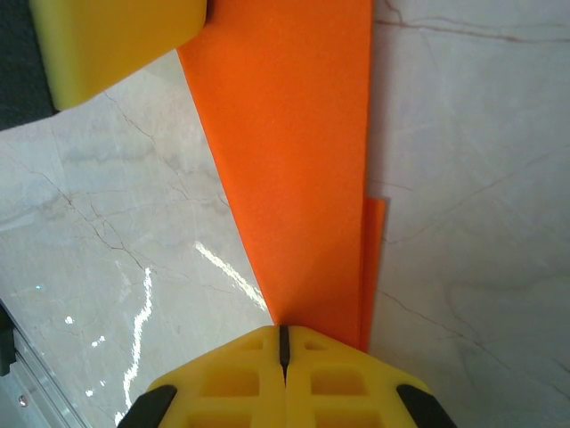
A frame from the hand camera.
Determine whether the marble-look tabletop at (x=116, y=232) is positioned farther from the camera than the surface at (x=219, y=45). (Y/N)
Y
